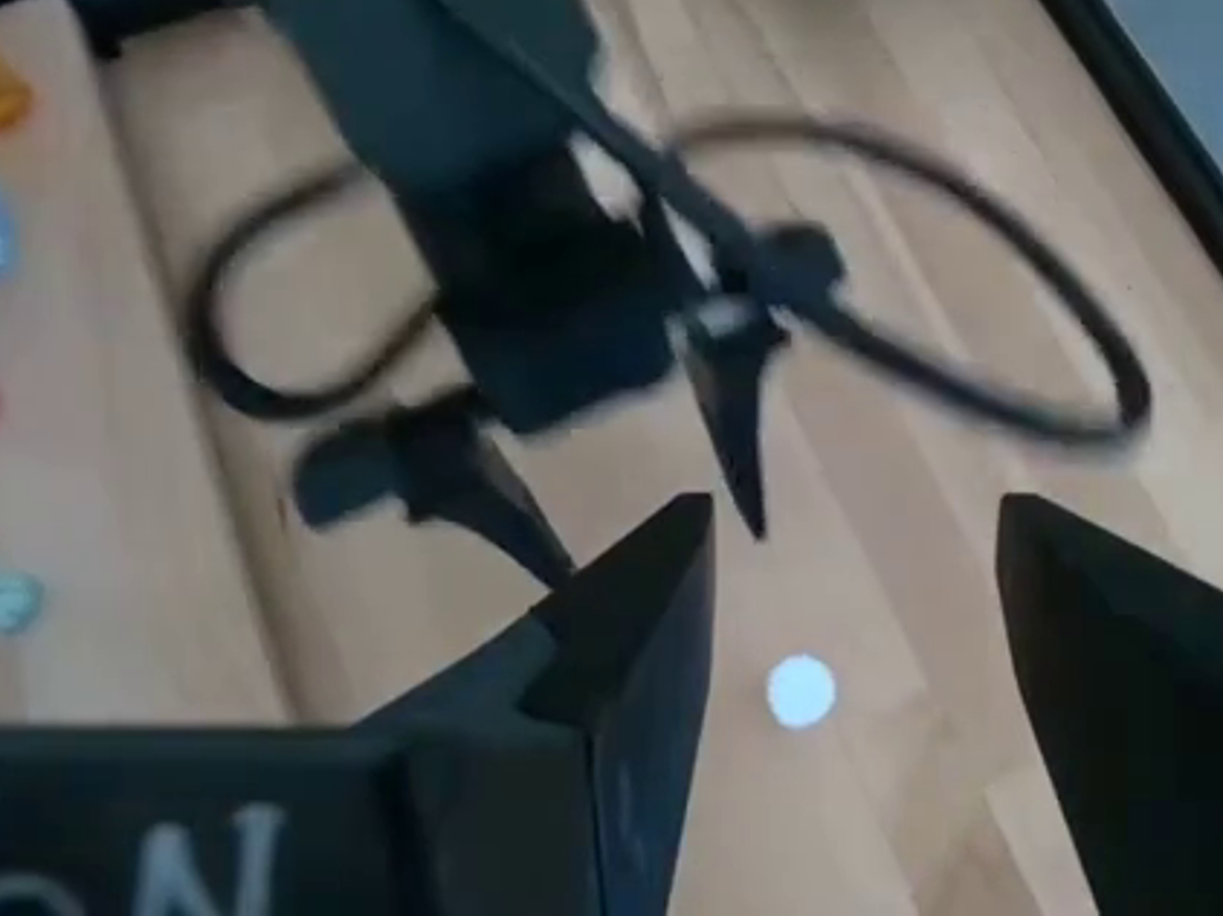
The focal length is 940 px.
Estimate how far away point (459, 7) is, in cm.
19.3
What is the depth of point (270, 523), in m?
0.429
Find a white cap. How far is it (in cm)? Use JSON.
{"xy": [804, 694], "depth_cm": 41.8}
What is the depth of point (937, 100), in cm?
52.4
